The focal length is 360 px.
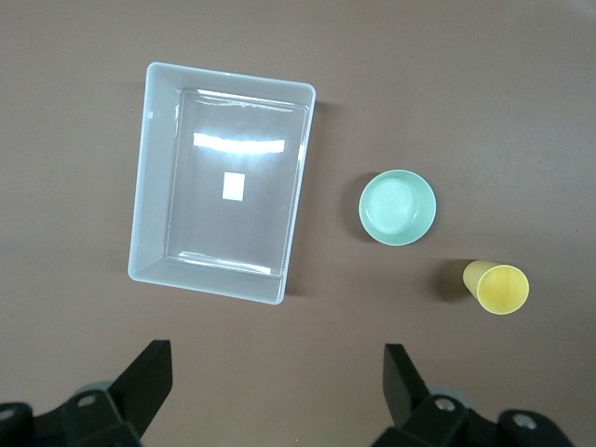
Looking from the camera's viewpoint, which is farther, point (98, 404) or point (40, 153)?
point (40, 153)

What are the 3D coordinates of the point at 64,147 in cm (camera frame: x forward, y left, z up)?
(62.6, 41.3, 14.0)

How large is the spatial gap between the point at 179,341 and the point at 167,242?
0.18 m

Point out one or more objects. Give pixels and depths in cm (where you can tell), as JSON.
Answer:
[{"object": "bowl", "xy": [398, 206], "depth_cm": 60.9}, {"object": "clear bin", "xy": [149, 167]}]

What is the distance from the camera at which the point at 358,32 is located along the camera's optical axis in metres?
0.58

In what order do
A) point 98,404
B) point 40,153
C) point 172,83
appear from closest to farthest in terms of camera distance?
point 98,404
point 172,83
point 40,153

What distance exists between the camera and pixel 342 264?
0.63 m

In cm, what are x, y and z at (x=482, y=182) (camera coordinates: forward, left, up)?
(59.9, -30.3, 7.4)

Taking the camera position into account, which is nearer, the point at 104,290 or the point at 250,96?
the point at 250,96

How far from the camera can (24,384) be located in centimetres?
69.0

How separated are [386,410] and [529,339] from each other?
0.28 metres

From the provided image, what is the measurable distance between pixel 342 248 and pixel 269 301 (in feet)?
0.54

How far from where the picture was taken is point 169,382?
0.15 m

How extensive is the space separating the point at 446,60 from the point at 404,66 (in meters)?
0.07

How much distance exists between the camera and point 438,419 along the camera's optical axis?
9.8 cm

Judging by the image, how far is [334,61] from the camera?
585 mm

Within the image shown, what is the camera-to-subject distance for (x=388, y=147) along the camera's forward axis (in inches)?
23.58

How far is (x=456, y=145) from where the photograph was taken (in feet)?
1.95
